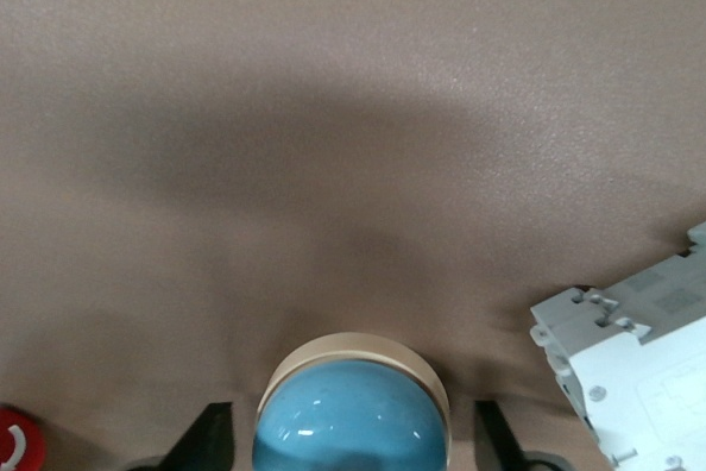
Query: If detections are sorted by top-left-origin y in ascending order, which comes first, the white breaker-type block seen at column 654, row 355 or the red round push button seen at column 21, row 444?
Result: The white breaker-type block.
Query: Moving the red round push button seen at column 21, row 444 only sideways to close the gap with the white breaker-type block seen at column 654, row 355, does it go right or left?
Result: Right.
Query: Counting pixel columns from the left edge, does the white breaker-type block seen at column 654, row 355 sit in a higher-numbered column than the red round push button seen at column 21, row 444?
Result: Yes.
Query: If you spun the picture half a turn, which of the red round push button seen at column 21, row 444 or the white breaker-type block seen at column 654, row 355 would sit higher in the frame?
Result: The red round push button.
